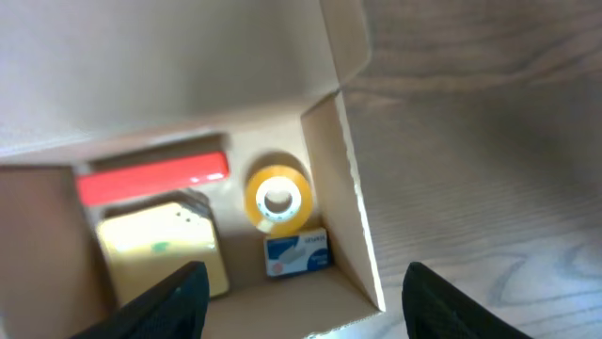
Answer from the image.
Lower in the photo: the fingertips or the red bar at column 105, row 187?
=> the fingertips
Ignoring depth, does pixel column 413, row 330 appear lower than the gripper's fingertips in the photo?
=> yes
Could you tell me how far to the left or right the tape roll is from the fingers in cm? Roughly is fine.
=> left: 2
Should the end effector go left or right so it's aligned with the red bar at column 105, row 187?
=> left
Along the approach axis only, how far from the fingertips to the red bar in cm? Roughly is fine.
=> 11
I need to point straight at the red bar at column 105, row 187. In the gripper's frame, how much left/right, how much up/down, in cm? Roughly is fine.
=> left: 14, then down: 3
